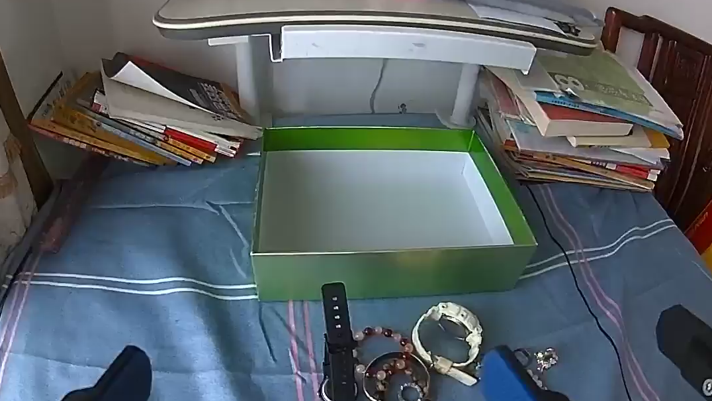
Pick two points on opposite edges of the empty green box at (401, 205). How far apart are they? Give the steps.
True size ≈ 30.2 cm
Edges: (254, 211), (515, 201)
Apparent size = √((515 - 254)² + (211 - 201)²) = 261 px
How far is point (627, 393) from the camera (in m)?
0.308
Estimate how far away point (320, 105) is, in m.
0.681
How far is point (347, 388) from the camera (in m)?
0.306
